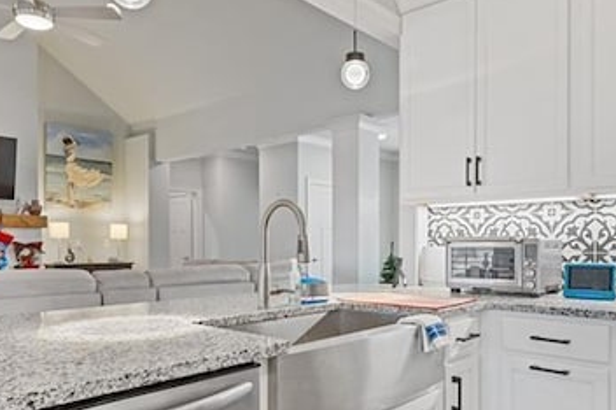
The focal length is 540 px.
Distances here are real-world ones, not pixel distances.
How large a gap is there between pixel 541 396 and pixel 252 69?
18.2ft

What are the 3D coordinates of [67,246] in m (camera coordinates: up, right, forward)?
(-0.67, -3.76, 8.62)

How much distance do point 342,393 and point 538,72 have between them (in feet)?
6.72

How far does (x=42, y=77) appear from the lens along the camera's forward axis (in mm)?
8643

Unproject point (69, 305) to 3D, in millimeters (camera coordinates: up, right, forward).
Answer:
(-653, -1518, 3476)

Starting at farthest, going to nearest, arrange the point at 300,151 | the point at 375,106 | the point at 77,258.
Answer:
the point at 77,258
the point at 300,151
the point at 375,106

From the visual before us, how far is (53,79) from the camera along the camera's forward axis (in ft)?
28.7

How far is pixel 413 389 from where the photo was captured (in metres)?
1.85

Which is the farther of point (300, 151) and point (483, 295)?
point (300, 151)

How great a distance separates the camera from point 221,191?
952 cm

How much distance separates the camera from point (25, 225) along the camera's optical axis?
7152 millimetres

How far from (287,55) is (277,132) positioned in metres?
0.93

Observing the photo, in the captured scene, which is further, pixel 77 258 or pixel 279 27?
pixel 77 258

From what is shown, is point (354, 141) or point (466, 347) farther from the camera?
point (354, 141)

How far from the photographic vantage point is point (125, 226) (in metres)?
8.91

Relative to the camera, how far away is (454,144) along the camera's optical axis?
3074mm

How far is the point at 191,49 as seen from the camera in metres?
7.04

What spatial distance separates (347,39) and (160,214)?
15.1 ft

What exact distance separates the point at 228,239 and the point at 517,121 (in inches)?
283

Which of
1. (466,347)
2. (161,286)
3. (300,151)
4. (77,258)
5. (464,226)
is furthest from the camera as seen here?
(77,258)

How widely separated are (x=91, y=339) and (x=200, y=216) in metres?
8.38

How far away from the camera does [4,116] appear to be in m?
7.26

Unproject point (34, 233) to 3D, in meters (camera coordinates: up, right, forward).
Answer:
(-0.41, -3.59, 7.28)
